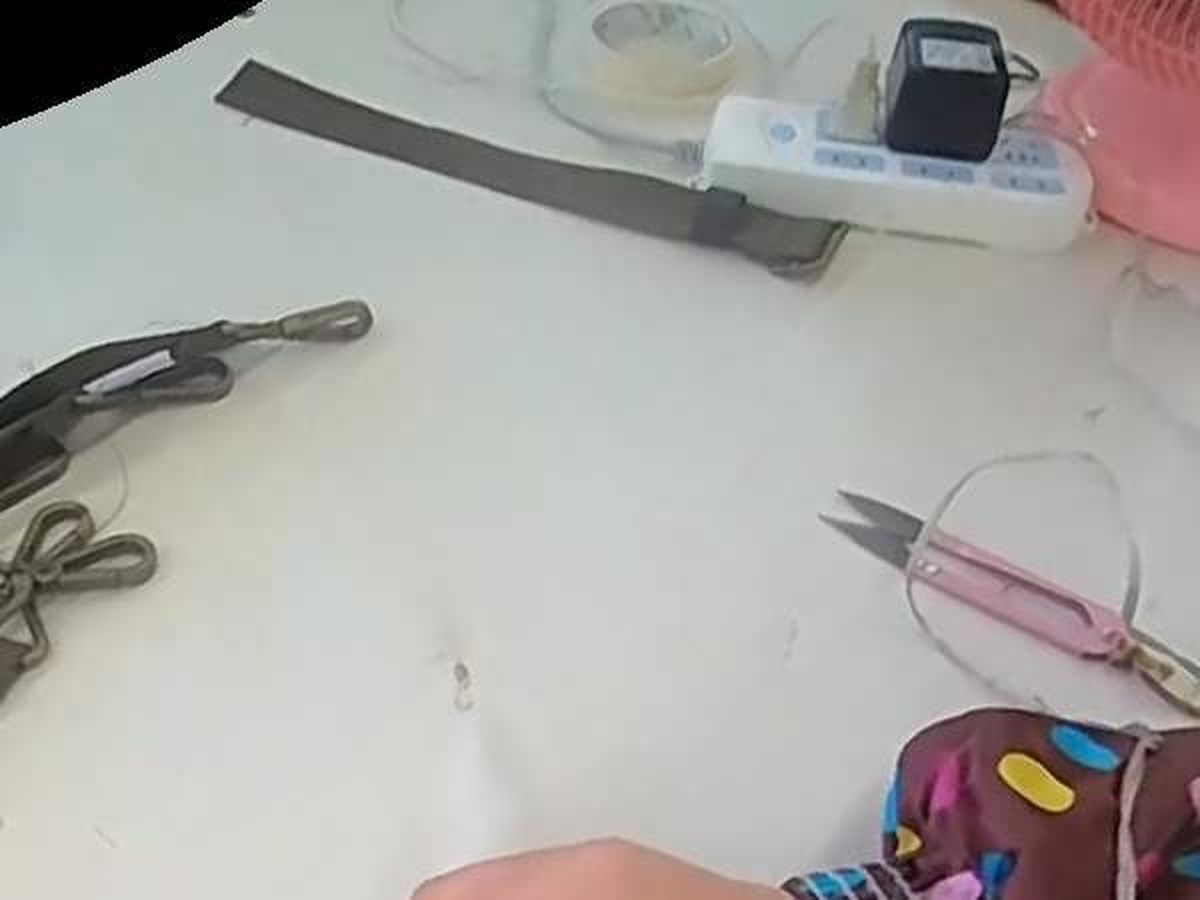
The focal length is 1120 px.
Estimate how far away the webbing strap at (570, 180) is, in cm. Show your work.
Edge pixels: (231, 82), (832, 258)
True span ~ 31.4 cm
Apparent span = sqrt((832 - 231)**2 + (258 - 82)**2) = 626 px
Distance from the camera = focal length * true span / apparent span = 1120 * 31.4 / 626 = 56.2 cm
